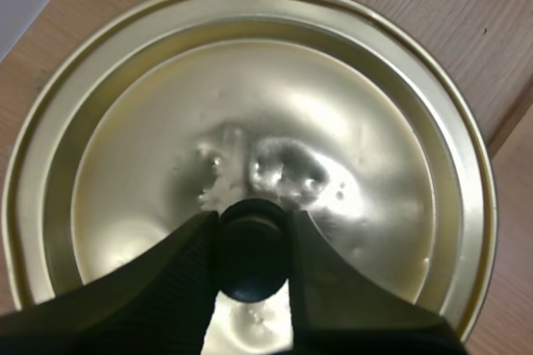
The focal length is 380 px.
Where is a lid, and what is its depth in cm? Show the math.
Location: (223, 93)
Edge pixels: (19, 135), (490, 169)
Size in pixels = sqrt((490 - 19)**2 + (169 - 135)**2) = 472 px
True size ~ 16.0 cm
Distance = focal length * true size / size in pixels = 380 * 16.0 / 472 = 12.9 cm
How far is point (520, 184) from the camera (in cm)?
25.8
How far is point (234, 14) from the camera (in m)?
0.128
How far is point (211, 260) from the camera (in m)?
0.112
